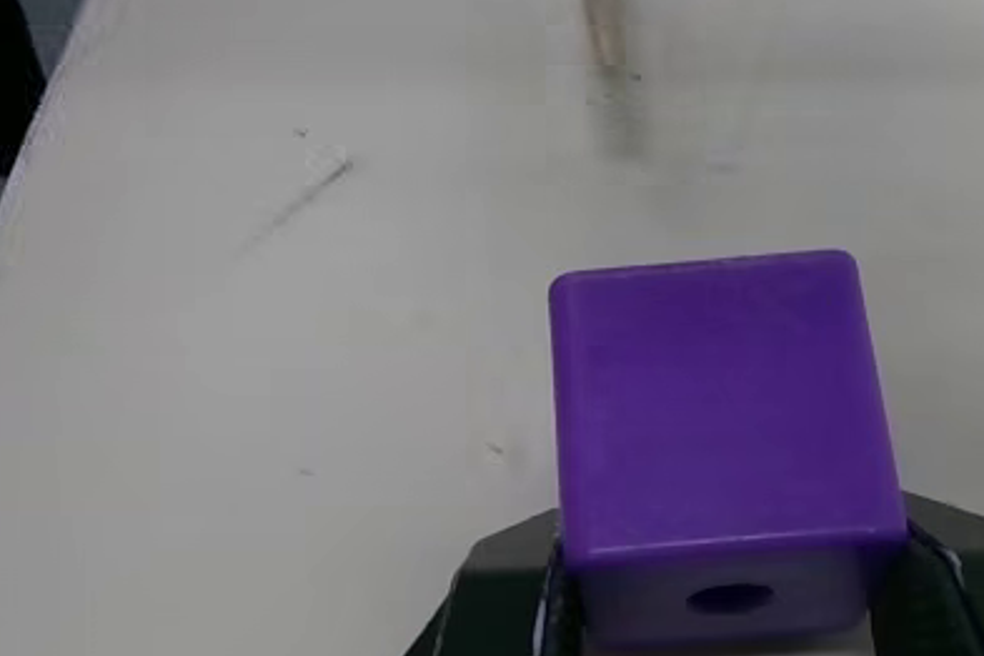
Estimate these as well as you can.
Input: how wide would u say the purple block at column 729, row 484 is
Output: ~28 mm
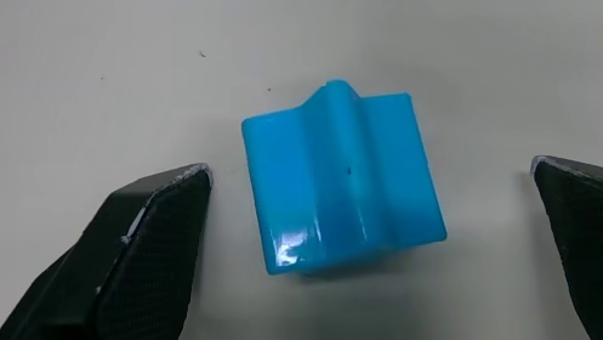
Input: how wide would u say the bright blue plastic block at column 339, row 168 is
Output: ~32 mm
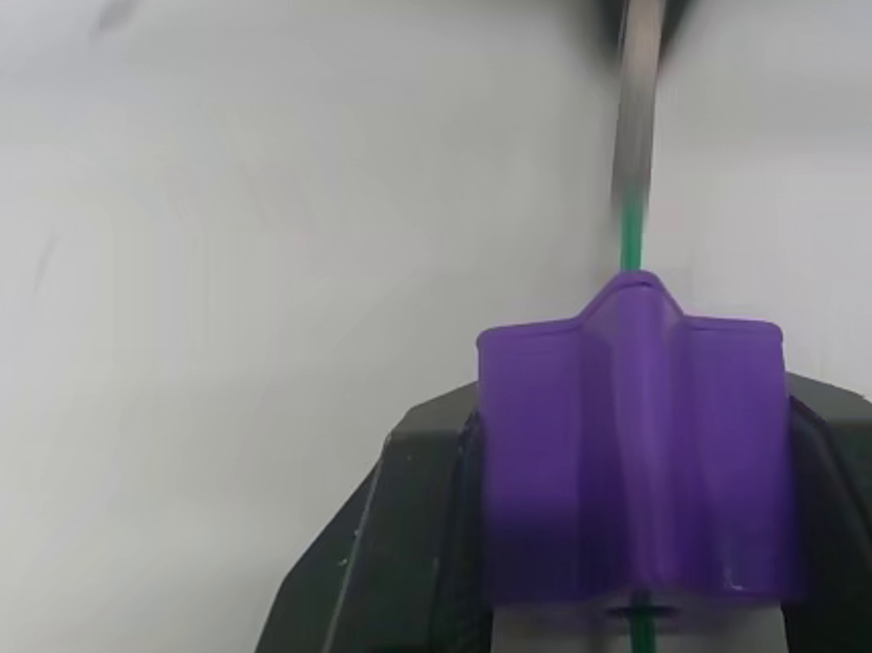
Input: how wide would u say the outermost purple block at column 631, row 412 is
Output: ~29 mm
